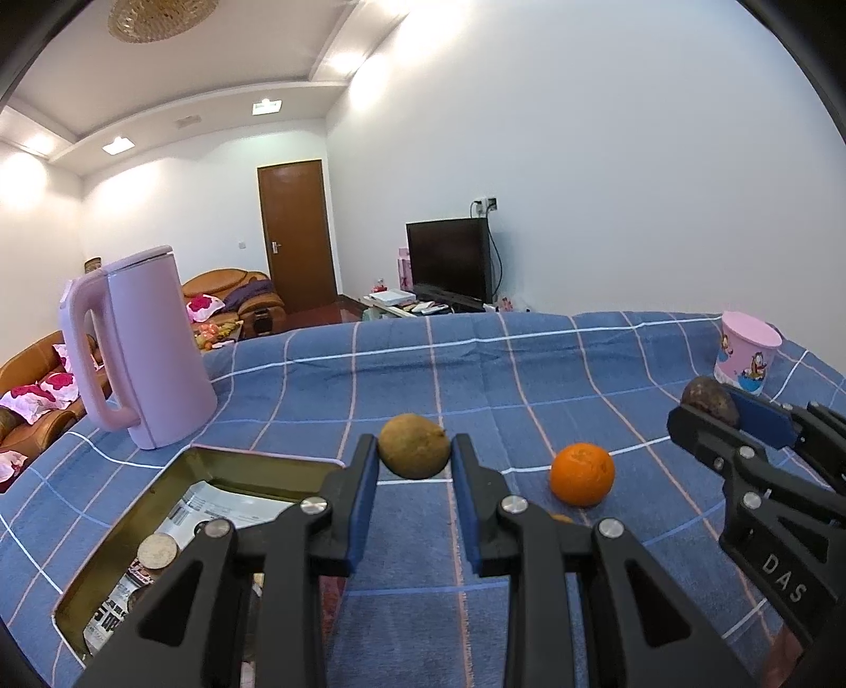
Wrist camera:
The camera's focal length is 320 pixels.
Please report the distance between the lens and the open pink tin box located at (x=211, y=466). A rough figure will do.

22 cm

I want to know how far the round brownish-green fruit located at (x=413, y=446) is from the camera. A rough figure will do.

11 cm

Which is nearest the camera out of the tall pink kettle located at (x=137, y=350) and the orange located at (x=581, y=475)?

the orange

